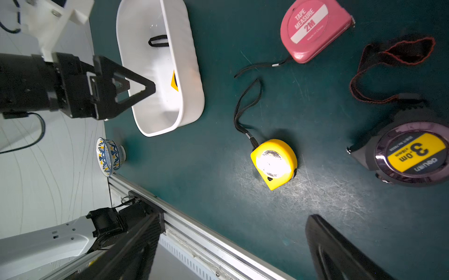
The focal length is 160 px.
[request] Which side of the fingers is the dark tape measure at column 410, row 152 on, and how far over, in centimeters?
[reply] 14.8 cm right
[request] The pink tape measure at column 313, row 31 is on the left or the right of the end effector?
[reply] Right
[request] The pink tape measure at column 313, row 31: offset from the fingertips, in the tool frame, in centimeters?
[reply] 8.9 cm right, 10.8 cm up, 14.3 cm forward
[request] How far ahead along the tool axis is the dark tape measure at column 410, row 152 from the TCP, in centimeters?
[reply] Approximately 5.2 cm
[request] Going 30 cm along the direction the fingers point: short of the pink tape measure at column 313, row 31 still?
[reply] No
